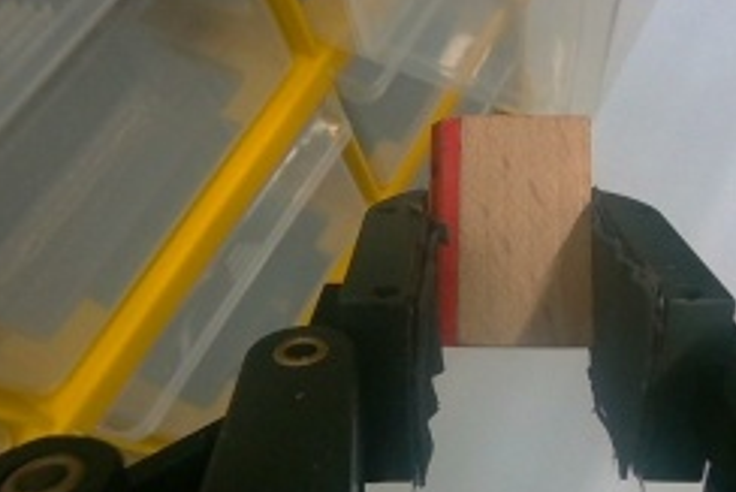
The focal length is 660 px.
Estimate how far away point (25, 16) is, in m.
0.112
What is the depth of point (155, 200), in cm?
16.8
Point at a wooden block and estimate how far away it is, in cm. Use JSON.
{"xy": [511, 158], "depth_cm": 8.8}
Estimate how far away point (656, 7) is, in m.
0.459
